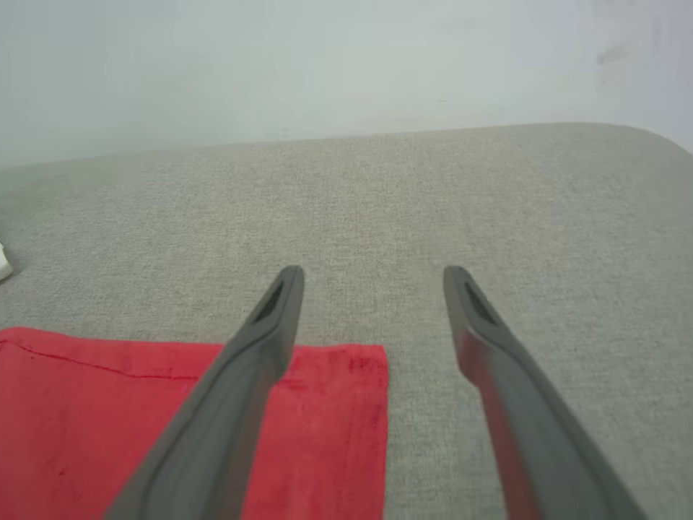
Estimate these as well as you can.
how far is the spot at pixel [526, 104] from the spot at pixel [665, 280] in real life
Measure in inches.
Close to 15.2 inches.
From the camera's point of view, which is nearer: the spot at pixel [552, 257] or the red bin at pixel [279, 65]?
I can't tell, because I don't see any red bin.
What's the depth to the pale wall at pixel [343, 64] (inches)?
The pale wall at pixel [343, 64] sits about 18.5 inches away.
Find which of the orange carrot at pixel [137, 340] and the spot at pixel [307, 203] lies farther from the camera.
No orange carrot in view, so I can't say.
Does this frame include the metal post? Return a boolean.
false
